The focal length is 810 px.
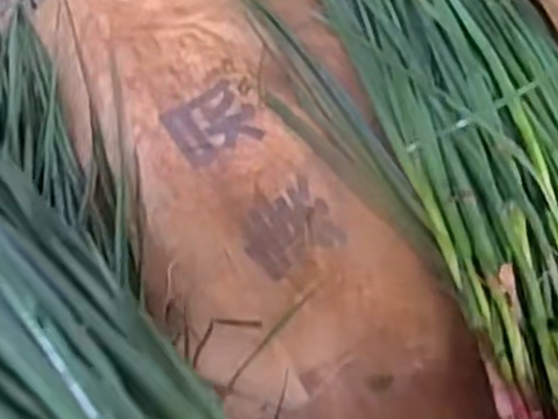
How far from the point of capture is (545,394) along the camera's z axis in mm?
539

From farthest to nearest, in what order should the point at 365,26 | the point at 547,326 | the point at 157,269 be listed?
the point at 365,26
the point at 157,269
the point at 547,326

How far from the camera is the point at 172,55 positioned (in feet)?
2.283

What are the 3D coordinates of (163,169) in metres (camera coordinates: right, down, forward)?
(-0.089, -0.031, 0.642)

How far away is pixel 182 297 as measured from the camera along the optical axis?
607mm

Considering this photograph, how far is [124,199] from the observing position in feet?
2.102

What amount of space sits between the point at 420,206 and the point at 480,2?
0.646ft

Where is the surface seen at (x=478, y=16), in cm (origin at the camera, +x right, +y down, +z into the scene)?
(16.6, -16.1, 65.9)

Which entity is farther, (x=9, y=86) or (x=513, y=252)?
(x=9, y=86)

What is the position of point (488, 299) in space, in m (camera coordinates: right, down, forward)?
(0.145, 0.062, 0.556)

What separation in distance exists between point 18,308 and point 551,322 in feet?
1.121

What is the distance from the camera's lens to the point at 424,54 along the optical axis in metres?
0.636

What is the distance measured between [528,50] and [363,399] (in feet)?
1.015

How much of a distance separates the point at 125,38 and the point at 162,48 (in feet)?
0.109

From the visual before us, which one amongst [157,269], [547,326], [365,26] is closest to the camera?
[547,326]

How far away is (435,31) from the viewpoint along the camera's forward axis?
0.640 metres

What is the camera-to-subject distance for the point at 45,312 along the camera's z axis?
1.551 feet

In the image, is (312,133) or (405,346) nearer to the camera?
(405,346)

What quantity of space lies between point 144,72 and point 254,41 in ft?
0.322

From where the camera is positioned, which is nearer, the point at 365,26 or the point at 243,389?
the point at 243,389

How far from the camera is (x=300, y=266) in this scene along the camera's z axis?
23.41 inches

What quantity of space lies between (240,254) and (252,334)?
6.0cm

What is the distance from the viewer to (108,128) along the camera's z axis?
0.668 m
